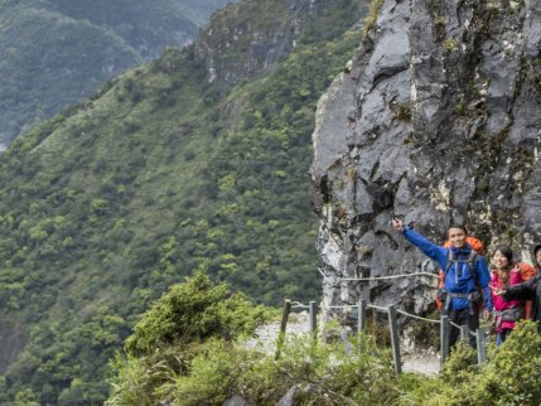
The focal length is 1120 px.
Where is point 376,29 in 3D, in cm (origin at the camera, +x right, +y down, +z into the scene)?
(190, -314, 2045)

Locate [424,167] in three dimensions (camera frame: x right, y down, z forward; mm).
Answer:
(2316, -559, 17456)

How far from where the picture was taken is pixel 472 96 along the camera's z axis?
1676 centimetres

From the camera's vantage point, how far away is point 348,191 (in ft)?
63.6

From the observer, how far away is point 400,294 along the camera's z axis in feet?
58.7

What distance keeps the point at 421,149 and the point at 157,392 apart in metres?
5.47

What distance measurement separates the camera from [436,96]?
683 inches

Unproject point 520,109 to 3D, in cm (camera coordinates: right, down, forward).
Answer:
(341, -131, 1590)

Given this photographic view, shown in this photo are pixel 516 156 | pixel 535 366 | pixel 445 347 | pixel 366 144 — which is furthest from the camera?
pixel 366 144

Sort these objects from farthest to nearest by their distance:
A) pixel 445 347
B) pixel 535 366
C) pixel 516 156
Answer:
pixel 516 156 > pixel 445 347 > pixel 535 366

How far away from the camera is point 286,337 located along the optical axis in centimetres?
1645

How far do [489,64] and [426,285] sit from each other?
348cm

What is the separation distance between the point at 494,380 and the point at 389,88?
10.8 meters

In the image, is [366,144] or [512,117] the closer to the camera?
[512,117]

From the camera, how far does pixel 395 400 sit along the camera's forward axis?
13.1 meters

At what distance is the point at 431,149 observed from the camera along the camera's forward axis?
1734 cm

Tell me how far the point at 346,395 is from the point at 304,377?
0.81 meters

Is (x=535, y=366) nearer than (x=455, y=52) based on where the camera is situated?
Yes

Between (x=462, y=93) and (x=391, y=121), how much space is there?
1791 millimetres

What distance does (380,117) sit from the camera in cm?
1877

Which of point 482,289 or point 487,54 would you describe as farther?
point 487,54

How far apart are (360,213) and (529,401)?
1027 centimetres

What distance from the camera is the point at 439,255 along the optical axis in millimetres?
14606
